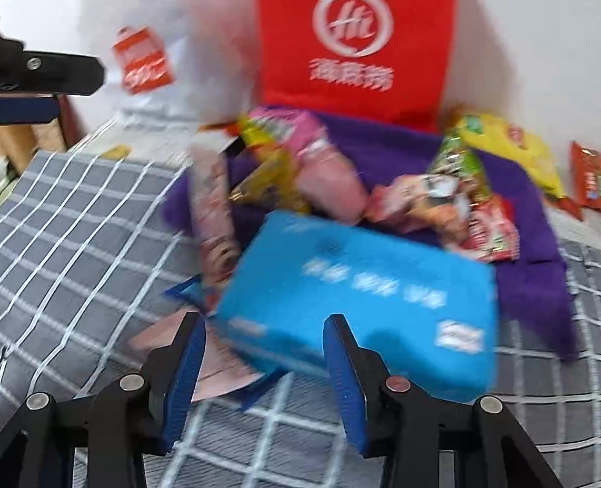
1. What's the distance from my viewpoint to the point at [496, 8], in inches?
11.4in
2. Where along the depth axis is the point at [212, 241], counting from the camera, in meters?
0.218m
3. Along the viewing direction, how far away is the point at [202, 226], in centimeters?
21.9cm
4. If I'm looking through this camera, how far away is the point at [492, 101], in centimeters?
39.2cm
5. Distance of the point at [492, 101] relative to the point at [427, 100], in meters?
0.164m
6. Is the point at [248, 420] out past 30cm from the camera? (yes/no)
no
